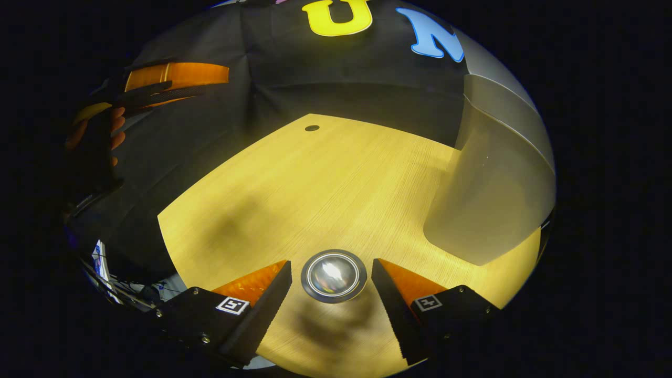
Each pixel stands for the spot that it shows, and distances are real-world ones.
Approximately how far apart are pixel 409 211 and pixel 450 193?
0.12m

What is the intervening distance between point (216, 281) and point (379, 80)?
0.79 m

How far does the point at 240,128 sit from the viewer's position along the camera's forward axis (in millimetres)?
783

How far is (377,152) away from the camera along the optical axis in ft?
1.40

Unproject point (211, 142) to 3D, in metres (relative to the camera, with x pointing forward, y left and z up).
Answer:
(0.859, 0.835, 0.396)

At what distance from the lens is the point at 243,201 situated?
1.104 ft

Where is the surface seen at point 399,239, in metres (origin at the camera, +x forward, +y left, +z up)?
(0.250, -0.106, -0.086)

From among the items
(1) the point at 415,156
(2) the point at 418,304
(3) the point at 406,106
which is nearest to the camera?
(2) the point at 418,304

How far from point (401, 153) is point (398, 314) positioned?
0.43m

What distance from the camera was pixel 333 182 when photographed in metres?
0.36

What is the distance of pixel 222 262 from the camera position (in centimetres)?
23.2

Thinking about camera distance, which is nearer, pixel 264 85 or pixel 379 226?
pixel 379 226

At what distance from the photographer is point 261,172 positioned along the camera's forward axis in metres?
0.41

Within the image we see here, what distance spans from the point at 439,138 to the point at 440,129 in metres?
0.04

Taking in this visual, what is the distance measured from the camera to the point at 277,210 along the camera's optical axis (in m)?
0.31

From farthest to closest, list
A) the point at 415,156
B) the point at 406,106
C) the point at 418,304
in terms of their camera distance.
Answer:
the point at 406,106
the point at 415,156
the point at 418,304

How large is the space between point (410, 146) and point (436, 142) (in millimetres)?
120

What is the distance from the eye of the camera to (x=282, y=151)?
468mm

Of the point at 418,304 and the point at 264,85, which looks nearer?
the point at 418,304

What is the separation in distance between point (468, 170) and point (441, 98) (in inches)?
18.71

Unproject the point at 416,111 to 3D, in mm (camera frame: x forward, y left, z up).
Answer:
(487, -298, 340)

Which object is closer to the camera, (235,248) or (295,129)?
(235,248)

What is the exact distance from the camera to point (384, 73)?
1.388 feet
